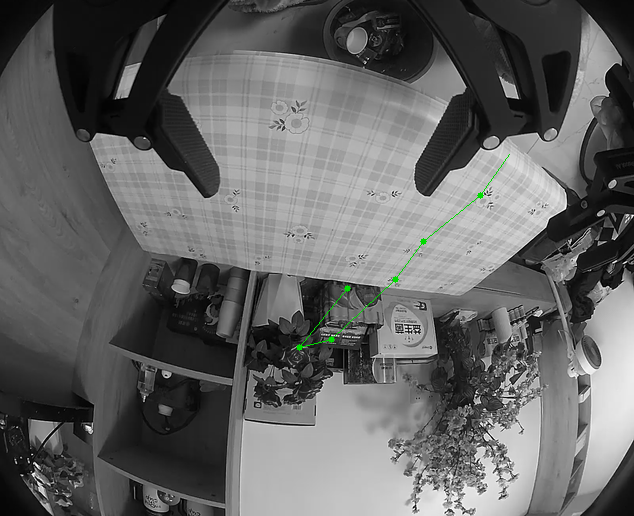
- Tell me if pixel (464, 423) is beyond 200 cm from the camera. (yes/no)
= no
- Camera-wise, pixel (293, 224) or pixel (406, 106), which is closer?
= pixel (406, 106)
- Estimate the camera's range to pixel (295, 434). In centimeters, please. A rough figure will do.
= 81
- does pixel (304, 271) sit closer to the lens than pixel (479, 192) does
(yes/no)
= no
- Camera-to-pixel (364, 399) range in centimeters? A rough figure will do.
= 95
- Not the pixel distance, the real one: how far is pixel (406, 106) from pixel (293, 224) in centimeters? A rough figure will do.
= 35
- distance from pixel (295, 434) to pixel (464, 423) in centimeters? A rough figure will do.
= 68
